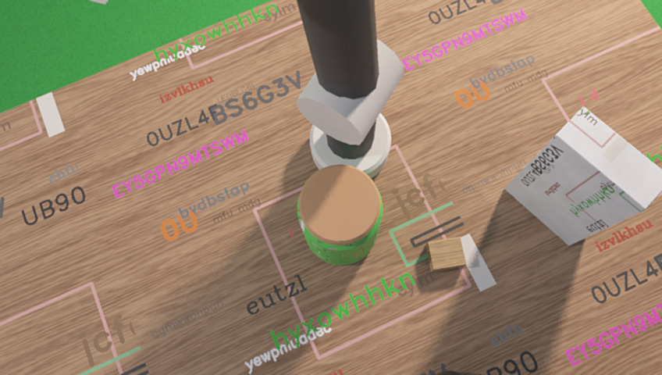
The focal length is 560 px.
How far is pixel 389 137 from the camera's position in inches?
24.29

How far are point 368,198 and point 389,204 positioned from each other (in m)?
0.126

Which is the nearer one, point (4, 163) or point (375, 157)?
point (375, 157)

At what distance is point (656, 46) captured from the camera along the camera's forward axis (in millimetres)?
674

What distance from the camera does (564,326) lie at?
58.7cm

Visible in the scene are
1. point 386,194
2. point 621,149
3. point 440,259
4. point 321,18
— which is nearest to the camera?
point 321,18

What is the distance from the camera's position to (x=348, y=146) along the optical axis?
0.570 meters

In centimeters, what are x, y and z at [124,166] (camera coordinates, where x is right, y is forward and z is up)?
(-24.2, 65.2, 2.4)

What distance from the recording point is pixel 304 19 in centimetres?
38.1

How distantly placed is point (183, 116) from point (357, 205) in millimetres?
277

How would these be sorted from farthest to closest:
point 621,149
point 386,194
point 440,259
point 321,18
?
point 386,194, point 440,259, point 621,149, point 321,18

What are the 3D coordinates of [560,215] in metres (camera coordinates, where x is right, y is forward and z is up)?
(0.236, 0.571, -0.029)

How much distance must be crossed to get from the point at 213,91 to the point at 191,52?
0.061 m

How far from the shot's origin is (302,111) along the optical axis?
507mm

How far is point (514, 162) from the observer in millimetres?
638

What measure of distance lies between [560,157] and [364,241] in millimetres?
190

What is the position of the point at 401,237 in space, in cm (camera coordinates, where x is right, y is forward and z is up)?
(7.9, 61.8, -5.5)

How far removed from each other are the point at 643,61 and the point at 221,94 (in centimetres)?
51.1

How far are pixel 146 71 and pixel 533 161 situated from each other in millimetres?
464

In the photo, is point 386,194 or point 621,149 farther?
point 386,194

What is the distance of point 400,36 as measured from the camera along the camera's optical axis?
0.688 m

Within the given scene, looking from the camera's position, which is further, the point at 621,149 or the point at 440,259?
the point at 440,259

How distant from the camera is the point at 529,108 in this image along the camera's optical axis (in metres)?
0.656
